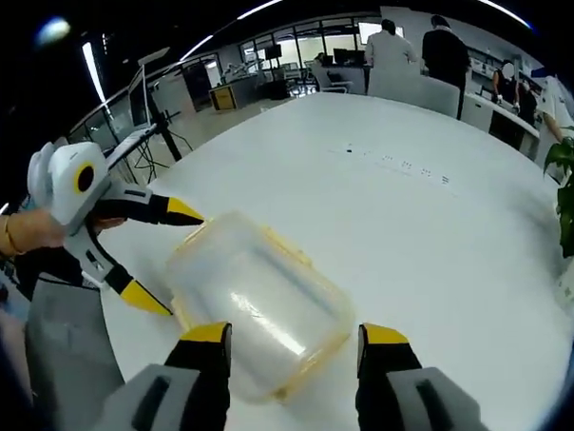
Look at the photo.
> Depth to the spot at pixel (245, 151), please. Answer in centimetres.
Approximately 49.7 centimeters.
> Depth to the spot at pixel (429, 149), please. Answer in centimetres.
Maybe 37.1 centimeters.
> Give the 3D distance separating the spot at pixel (429, 149) and the spot at pixel (446, 337). Answer in centimetres.
It's about 41.3 centimeters.
> Give me the depth of the spot at pixel (263, 188). Answer in centimetres.
The camera is 35.6 centimeters from the spot at pixel (263, 188).
> The spot at pixel (173, 122) vs the spot at pixel (446, 337): is the first one nearer the camera? Yes or no?
No
> What distance separates the spot at pixel (398, 207) from the camera in centimetres?
Roughly 26.5 centimeters.
> distance from the spot at pixel (373, 201) to the spot at pixel (398, 207) in centimetres?
Somewhere around 4.0 centimeters.
